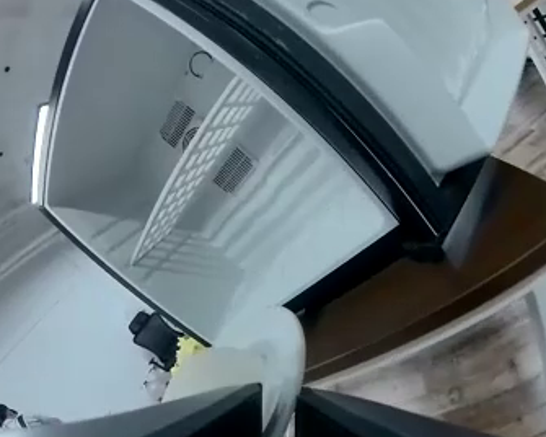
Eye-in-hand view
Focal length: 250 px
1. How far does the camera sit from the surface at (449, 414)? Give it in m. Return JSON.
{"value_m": 0.556}
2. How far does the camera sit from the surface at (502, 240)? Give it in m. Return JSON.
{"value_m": 0.169}
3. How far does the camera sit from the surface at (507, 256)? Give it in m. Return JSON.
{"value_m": 0.154}
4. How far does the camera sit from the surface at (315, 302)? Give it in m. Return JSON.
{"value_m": 0.314}
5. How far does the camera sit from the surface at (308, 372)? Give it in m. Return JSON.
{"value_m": 0.253}
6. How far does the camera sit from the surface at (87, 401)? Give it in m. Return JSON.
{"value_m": 2.303}
